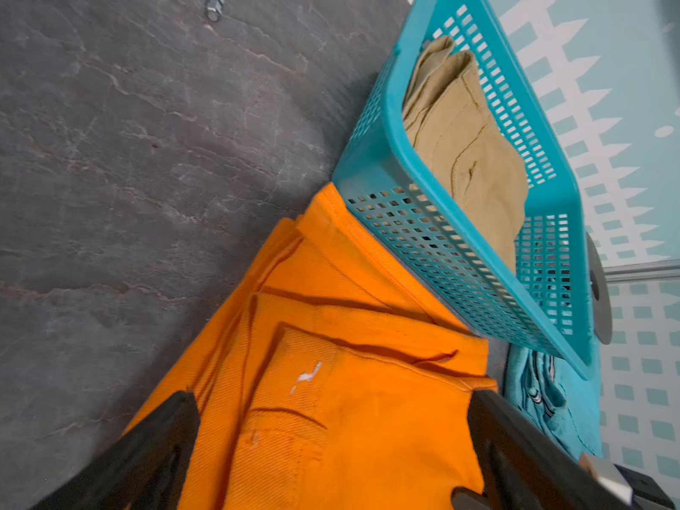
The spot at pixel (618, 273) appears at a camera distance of 779 mm.
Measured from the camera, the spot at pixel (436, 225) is 207 mm away.
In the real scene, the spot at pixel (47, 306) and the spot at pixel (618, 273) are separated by 1080 mm, point to point.
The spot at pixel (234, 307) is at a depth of 177 mm.
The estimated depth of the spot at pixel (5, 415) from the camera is 114 mm.
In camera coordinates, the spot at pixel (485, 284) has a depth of 247 mm.
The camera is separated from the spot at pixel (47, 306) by 127 mm.
